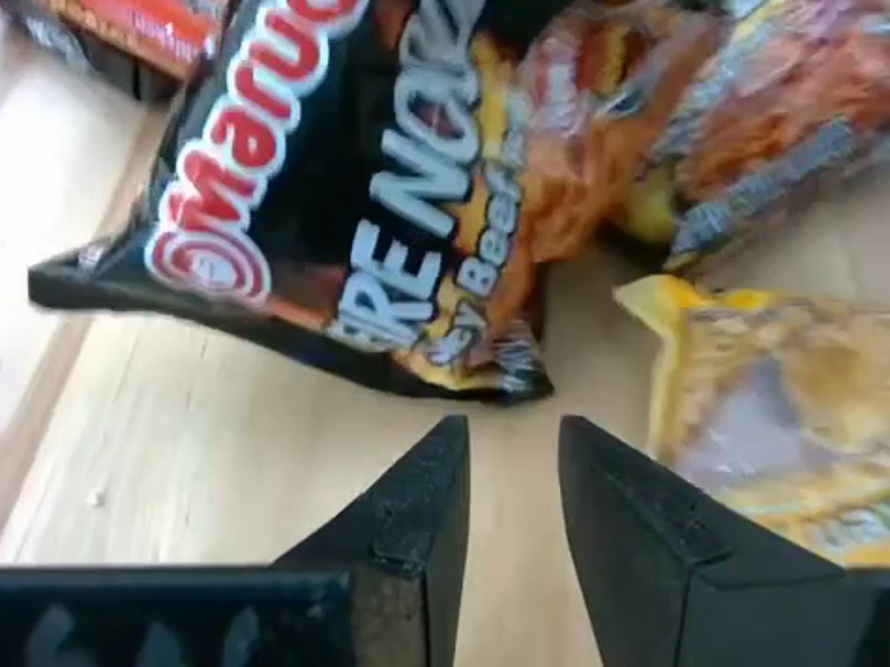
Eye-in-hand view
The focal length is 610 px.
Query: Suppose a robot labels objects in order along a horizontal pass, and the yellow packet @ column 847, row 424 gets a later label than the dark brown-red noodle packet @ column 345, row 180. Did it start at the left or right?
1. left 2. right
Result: 1.
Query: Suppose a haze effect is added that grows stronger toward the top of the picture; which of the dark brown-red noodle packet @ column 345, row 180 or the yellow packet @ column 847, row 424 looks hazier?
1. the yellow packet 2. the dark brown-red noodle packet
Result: 2.
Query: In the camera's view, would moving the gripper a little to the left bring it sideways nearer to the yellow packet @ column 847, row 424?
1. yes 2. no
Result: 2.
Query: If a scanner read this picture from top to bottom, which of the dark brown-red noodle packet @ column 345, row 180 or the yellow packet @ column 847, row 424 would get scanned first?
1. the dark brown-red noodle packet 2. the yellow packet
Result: 1.
